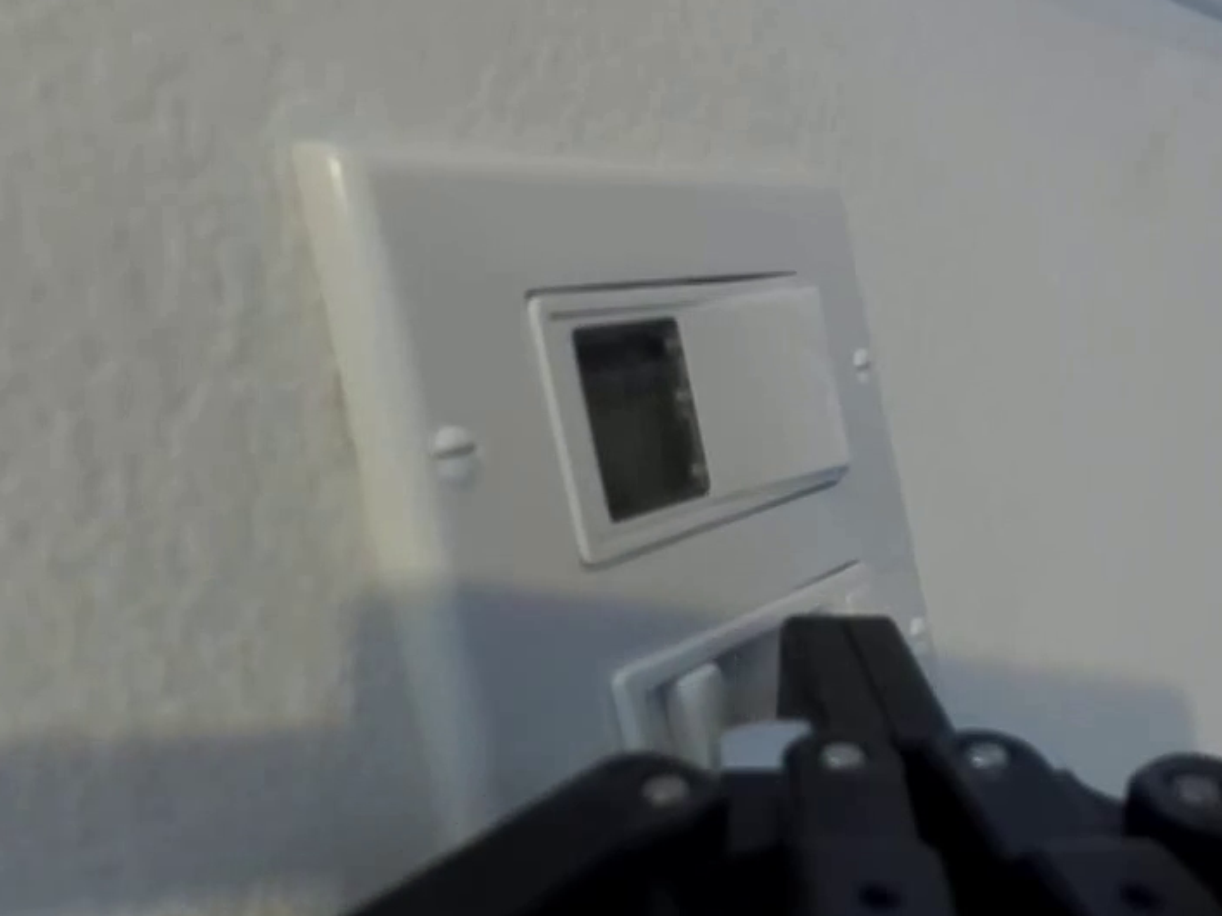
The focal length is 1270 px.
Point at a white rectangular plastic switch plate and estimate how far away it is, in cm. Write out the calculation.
Location: (562, 576)
Edge pixels: (559, 163), (672, 734)
Size in pixels = √((672 − 559)² + (734 − 163)²) = 582 px
Physical size ≈ 7.2 cm
Depth = focal length × physical size / size in pixels = 1270 × 7.2 / 582 = 15.7 cm
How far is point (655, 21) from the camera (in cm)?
18.4
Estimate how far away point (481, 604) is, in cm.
13.6
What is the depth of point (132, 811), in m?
0.110
